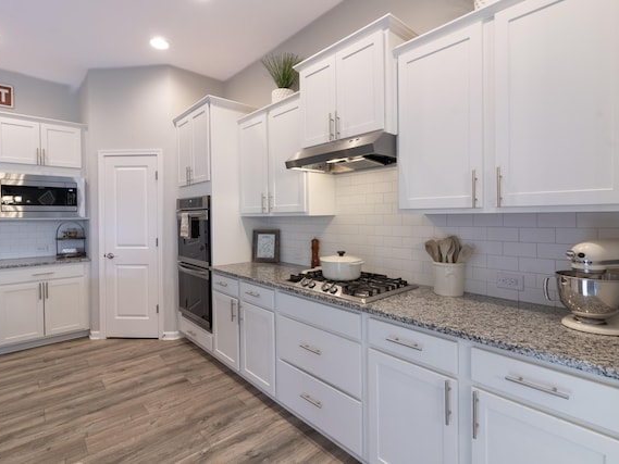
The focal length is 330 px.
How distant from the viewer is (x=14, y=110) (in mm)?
3981

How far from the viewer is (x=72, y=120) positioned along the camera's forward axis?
4336 mm

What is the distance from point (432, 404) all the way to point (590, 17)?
1682 mm

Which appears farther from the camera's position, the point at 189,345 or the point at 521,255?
the point at 189,345

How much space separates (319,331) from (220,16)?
2.75m

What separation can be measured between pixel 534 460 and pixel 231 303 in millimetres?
2232

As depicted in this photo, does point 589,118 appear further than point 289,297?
No

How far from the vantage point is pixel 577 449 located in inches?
42.4

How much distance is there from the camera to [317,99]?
93.4 inches

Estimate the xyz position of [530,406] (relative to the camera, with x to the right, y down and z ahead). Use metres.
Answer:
(0.79, 0.63, 1.18)

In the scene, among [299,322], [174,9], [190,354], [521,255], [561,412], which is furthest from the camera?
[190,354]

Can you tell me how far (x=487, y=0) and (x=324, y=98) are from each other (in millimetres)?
1065

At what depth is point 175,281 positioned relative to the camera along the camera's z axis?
12.7ft

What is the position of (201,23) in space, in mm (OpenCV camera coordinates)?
(-962, -1868, 2995)

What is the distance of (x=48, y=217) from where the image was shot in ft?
12.5

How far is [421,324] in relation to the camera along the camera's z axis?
4.83 ft

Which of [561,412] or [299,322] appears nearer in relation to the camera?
[561,412]

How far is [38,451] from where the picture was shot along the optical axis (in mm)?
2036

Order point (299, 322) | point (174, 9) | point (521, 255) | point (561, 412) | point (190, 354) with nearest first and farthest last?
point (561, 412) < point (521, 255) < point (299, 322) < point (174, 9) < point (190, 354)

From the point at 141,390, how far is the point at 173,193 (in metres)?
2.09

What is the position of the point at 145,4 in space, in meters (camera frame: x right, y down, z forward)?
(-1.34, -1.86, 2.74)

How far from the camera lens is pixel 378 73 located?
1982mm

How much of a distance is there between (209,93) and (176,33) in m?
1.03
